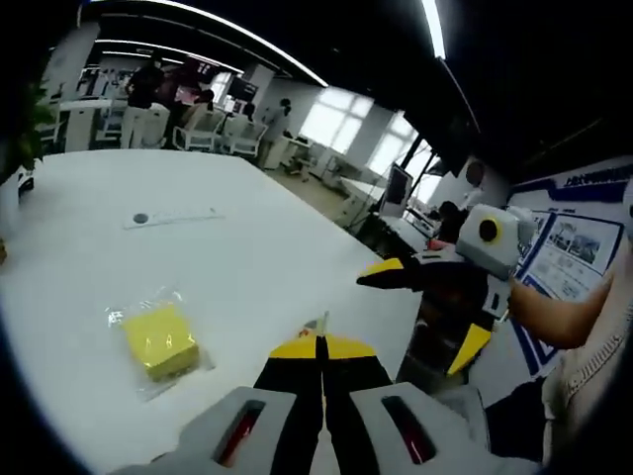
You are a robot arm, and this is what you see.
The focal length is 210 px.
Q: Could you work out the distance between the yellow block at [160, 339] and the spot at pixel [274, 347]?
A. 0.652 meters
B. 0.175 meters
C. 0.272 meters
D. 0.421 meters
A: B
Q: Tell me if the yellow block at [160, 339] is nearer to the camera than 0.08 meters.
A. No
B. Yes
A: A
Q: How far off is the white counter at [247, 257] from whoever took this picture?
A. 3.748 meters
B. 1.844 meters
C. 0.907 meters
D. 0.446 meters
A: D
